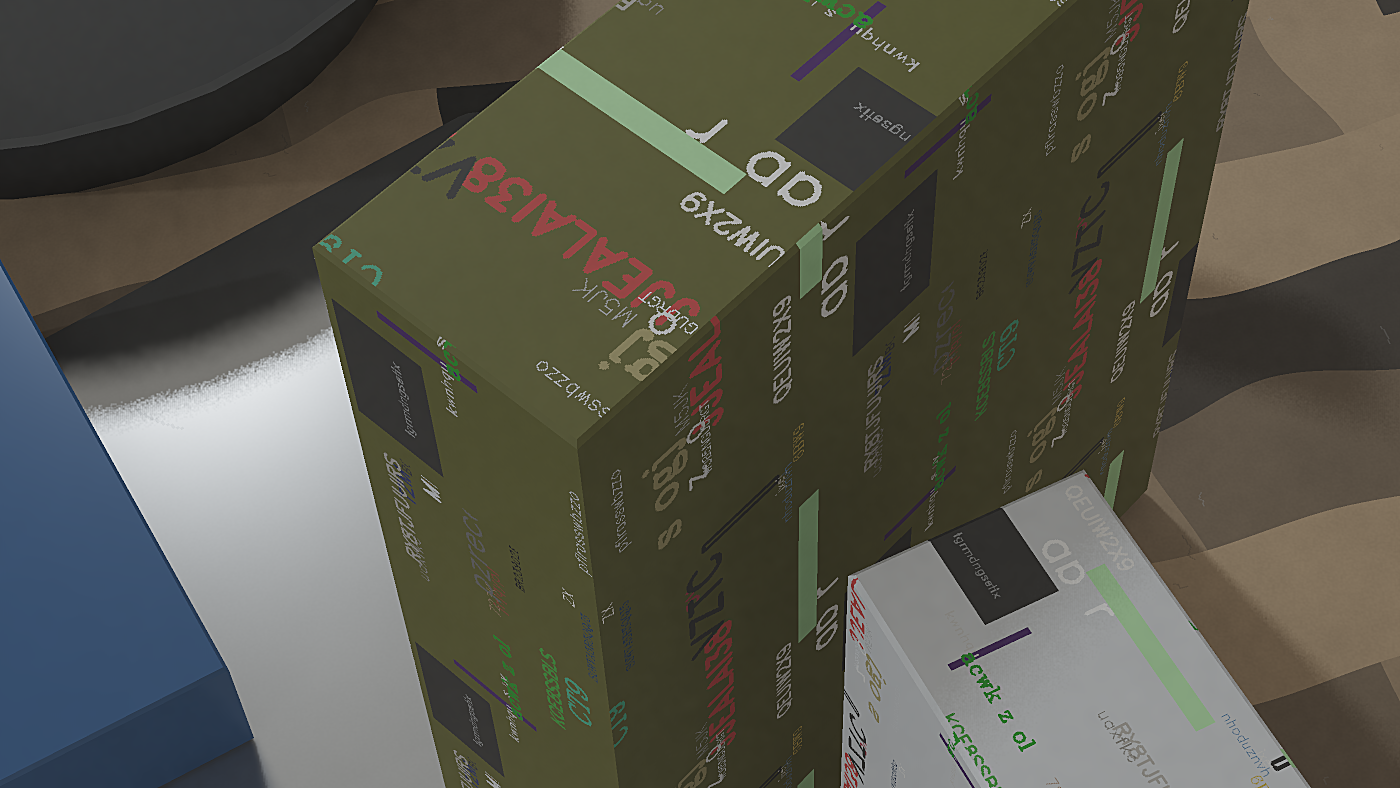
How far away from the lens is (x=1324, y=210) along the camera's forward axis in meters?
0.624

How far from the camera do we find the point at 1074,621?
35.7 centimetres

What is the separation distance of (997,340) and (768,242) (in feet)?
0.311

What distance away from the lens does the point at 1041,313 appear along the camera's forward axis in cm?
45.6

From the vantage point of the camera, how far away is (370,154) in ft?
2.112

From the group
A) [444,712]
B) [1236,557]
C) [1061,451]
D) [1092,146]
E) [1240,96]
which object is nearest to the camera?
[1092,146]

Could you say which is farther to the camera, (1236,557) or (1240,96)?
(1240,96)

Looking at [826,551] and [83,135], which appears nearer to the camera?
[826,551]

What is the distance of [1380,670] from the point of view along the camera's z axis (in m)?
0.550

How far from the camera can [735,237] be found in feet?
1.192

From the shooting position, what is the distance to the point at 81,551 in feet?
1.770

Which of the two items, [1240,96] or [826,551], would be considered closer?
[826,551]

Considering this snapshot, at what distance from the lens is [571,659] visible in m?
0.402

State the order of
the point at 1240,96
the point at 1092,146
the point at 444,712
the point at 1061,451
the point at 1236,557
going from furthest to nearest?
the point at 1240,96 → the point at 1236,557 → the point at 1061,451 → the point at 444,712 → the point at 1092,146

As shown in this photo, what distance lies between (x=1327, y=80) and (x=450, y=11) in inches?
9.00

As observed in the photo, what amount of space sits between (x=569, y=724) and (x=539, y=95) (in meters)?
0.109

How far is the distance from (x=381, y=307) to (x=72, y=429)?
8.59 inches

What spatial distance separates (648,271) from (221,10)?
34.1 cm

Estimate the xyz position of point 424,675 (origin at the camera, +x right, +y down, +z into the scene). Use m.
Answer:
(-0.051, 0.052, 0.466)

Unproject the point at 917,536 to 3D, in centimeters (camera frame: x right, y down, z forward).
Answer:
(4.1, 2.7, 47.2)

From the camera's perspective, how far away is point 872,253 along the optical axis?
1.257 feet

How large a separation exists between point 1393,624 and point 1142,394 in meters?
0.081

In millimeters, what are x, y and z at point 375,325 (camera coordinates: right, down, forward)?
(-47, -10, 368)
